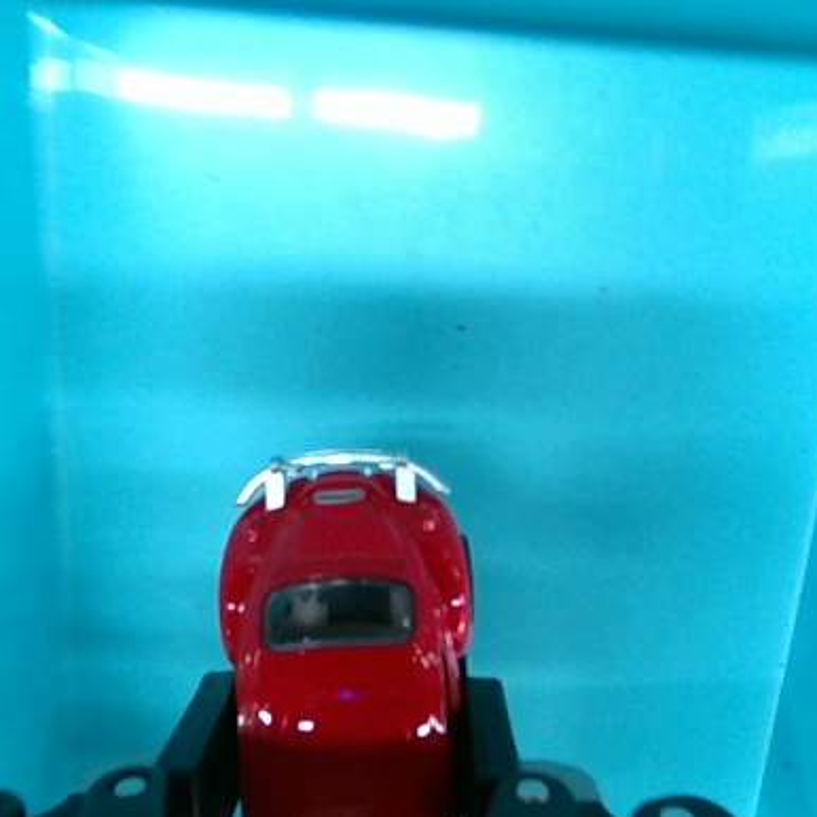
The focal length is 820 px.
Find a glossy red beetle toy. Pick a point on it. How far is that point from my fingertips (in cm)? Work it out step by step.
Where the fingertips would meet: pixel (357, 724), depth ≈ 16.4 cm
Glossy red beetle toy: pixel (346, 665), depth ≈ 13.4 cm
Ahead = object depth - fingertip depth = 13.4 - 16.4 = -3.0 cm
Right of the fingertips ≈ 0.0 cm
Down from the fingertips ≈ -2.1 cm
Total distance = sqrt(ahead^2 + right^2 + down^2) = sqrt((-3.0)^2 + 0.0^2 + (-2.1)^2) = 3.7 cm
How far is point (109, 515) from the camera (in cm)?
22.5
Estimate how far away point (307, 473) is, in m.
0.17
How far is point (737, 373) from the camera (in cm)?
22.8
